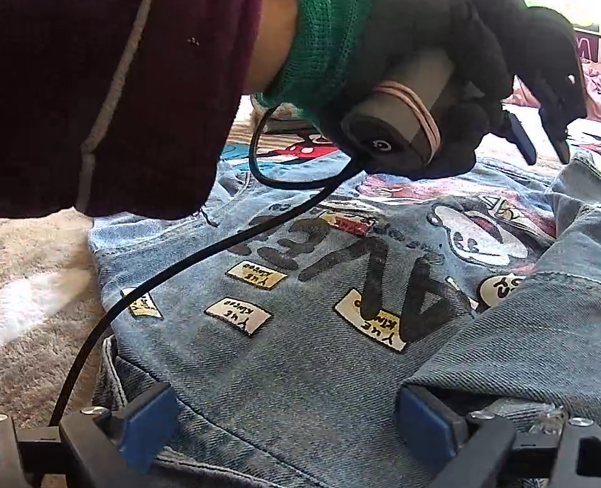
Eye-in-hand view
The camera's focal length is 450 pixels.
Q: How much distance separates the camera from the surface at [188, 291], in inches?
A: 8.6 in
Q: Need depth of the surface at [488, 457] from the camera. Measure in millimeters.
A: 71 mm
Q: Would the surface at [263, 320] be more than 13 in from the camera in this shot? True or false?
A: false
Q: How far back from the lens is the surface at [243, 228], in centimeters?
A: 27.0 cm
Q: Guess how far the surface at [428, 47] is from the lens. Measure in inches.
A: 7.1 in
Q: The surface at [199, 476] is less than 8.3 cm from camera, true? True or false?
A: false
